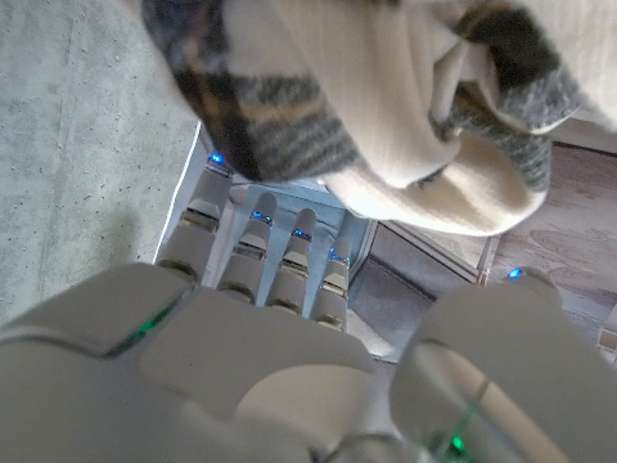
Which is farther out, the spot at pixel (109, 102) or the spot at pixel (140, 172)?
Answer:
The spot at pixel (140, 172) is farther.
Estimate the distance between the camera and the spot at pixel (130, 28). Answer in centimetres.
Answer:
Depth: 44.7 cm.
Along the viewing direction, how far away is the spot at pixel (402, 288) (centimetres)?
Answer:
Depth: 43.9 cm.
From where this photo was taken, how far away is the spot at pixel (40, 214) (centimetres)?
Answer:
It's about 39.9 cm away.
How far is the spot at pixel (82, 125) from me, looking through this camera (centimetres)?
Answer:
The camera is 42.0 cm from the spot at pixel (82, 125).
Not the pixel distance, the real one: how far is the spot at pixel (40, 214) from the spot at pixel (109, 102) (centimetres)?
Answer:
Looks like 17.6 cm.
